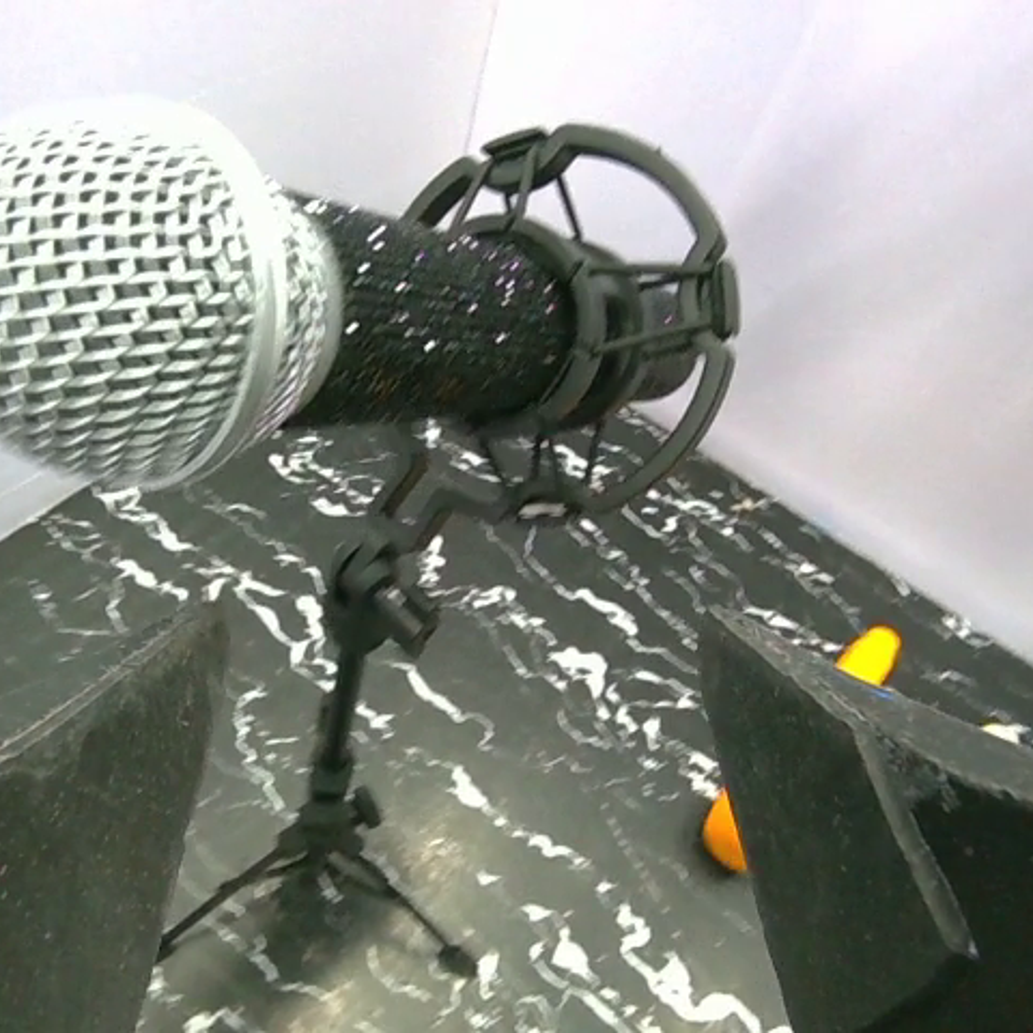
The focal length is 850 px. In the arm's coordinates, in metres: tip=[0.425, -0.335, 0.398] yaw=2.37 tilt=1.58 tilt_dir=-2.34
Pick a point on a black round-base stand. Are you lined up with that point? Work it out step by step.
Black round-base stand: at (371, 607)
Where the gripper would land if it went straight down: (325, 1023)
Offset right in the image ≈ -0.012 m (measured parallel to the ground, though from here the point appears right of the landing spot)
Offset up in the image ≈ 0.052 m
Image right, in the arm's axes = (cos(yaw), sin(yaw)) = (cos(2.37), sin(2.37)) = (-0.717, 0.697)
Image up, in the arm's axes = (-sin(yaw), cos(yaw)) = (-0.697, -0.717)
Move = offset right × image right + offset up × image up = -0.012 × (-0.717, 0.697) + 0.052 × (-0.697, -0.717) = (-0.028, -0.046) m
New position = tip + move = (0.425, -0.335) + (-0.028, -0.046) = (0.397, -0.381) m
Distance to move = √((-0.028)² + (-0.046)²) = 0.054 m
Lined up (within 0.02 m)? 0.054 ≥ 0.02, so no
